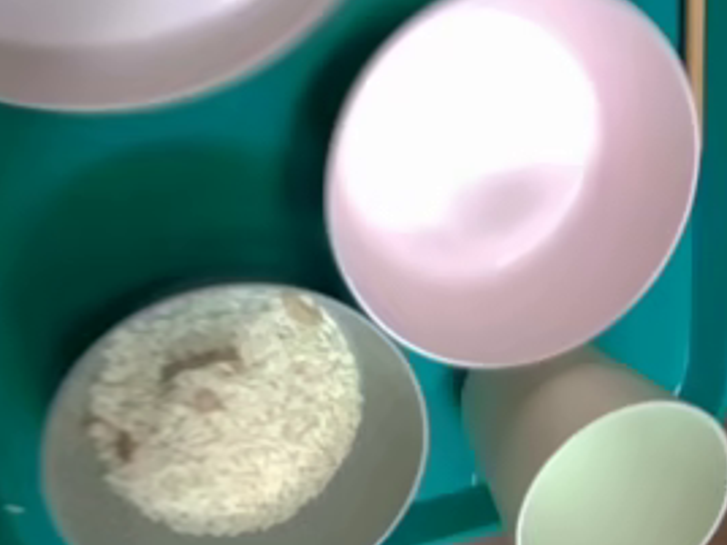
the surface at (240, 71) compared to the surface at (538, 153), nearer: The surface at (240, 71).
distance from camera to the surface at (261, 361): 304 millimeters.
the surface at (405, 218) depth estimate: 303 millimeters.
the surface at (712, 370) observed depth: 352 millimeters.
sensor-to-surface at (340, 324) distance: 303 millimeters.
